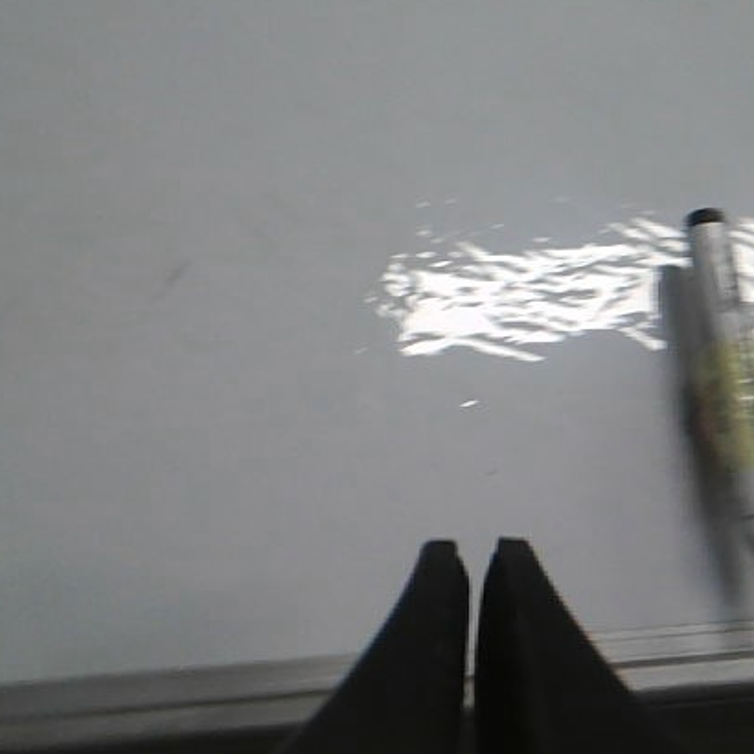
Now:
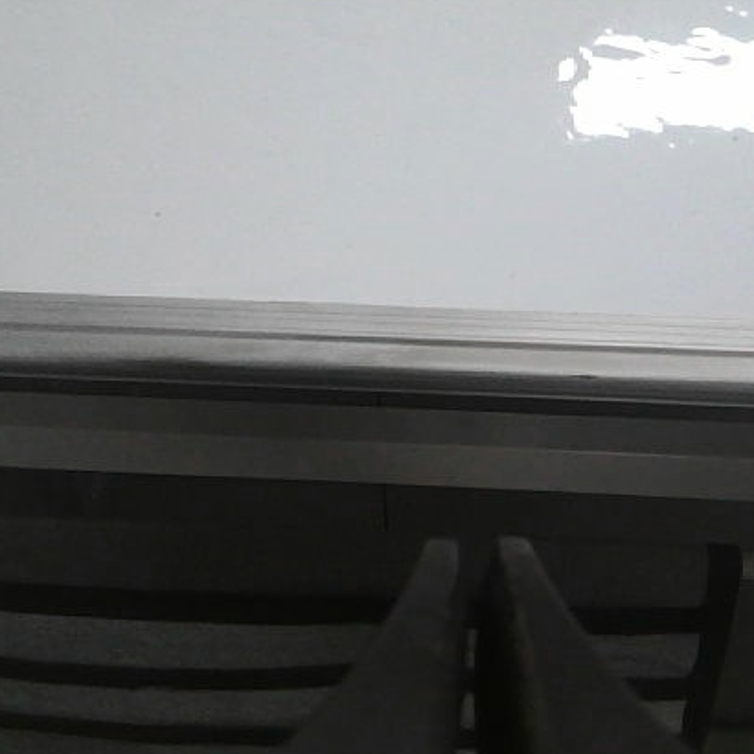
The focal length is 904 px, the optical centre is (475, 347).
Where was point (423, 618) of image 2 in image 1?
on the gripper
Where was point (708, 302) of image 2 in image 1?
hidden
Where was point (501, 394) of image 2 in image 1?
hidden
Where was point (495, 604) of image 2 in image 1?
on the gripper
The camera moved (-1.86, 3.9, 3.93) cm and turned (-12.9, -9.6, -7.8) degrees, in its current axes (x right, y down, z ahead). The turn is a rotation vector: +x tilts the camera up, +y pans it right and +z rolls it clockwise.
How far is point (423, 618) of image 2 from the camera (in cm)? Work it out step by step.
In image 1: it moves with the camera, so can't triangulate
Estimated depth ≈ 9.0 cm
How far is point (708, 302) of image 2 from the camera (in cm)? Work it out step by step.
In image 1: hidden, so can't triangulate
Estimated depth ≈ 24.6 cm
